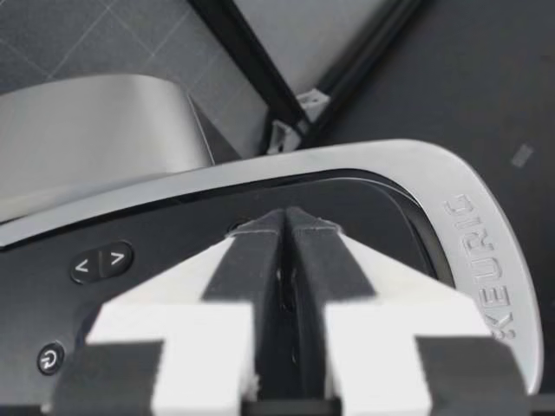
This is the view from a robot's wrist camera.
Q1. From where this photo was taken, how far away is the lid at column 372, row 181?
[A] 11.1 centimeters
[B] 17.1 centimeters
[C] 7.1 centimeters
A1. B

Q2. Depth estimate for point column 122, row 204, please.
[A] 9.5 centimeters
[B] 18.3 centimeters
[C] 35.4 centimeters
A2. B

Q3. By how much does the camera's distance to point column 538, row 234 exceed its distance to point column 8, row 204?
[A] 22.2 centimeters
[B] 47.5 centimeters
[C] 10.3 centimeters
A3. A

